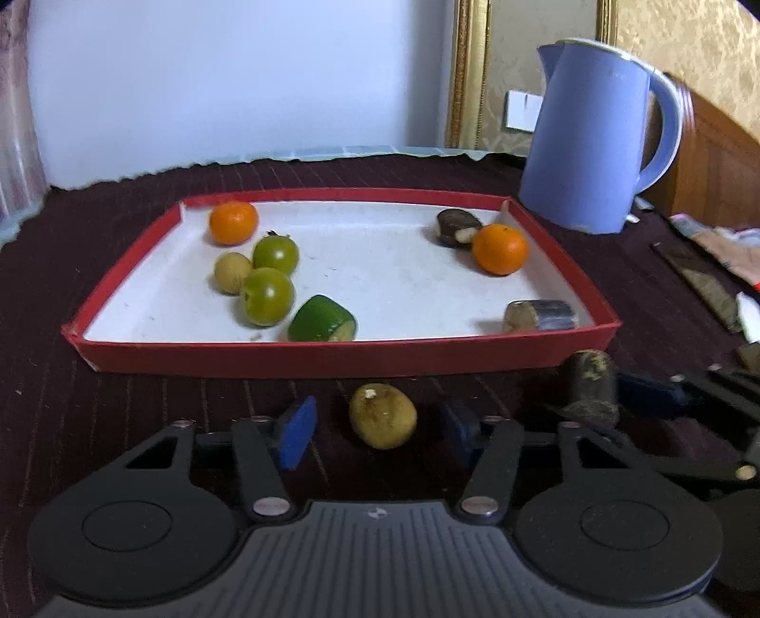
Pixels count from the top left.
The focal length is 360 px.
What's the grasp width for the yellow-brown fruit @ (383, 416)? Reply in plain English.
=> Something like 29 millimetres.
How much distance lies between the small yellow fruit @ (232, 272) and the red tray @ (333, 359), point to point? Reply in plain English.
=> approx 107 millimetres
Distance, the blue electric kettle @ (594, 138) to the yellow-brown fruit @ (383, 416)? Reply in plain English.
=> Straight line: 369 millimetres.
